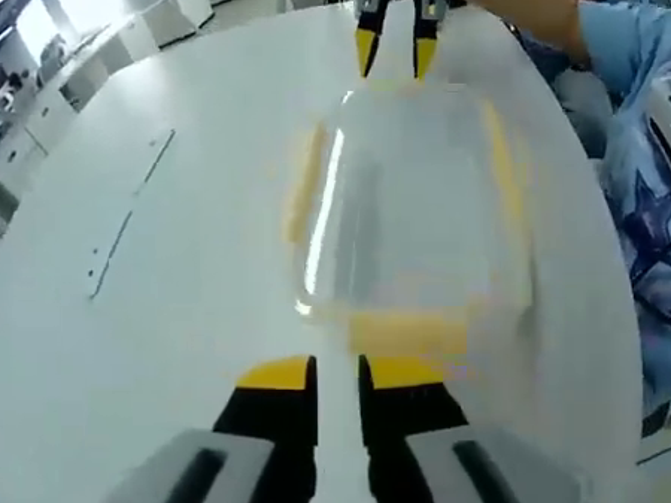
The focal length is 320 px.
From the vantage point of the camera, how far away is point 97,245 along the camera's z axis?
0.35 meters

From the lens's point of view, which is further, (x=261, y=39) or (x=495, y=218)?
(x=261, y=39)

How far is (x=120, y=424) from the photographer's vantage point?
0.737 feet

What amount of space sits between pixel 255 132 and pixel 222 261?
185mm

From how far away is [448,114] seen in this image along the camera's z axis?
32.0 centimetres

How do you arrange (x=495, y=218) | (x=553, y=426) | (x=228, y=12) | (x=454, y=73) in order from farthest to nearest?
(x=228, y=12) > (x=454, y=73) > (x=495, y=218) > (x=553, y=426)

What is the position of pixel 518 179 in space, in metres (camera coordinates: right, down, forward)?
(0.176, -0.063, 0.261)

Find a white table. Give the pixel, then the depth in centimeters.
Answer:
[130,300], 29.3 centimeters

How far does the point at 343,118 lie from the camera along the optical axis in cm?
35.2

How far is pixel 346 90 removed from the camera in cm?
37.9

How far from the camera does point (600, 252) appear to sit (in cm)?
20.7

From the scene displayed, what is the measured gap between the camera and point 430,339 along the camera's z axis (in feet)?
0.72

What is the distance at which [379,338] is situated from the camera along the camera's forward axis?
22.8 centimetres

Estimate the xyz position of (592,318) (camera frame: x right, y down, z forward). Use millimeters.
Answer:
(205, 63, 187)

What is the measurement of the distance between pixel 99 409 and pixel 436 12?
1.776ft

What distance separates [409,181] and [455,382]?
7.26 inches

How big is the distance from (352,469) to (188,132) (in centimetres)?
47.3

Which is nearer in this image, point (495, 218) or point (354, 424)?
point (354, 424)
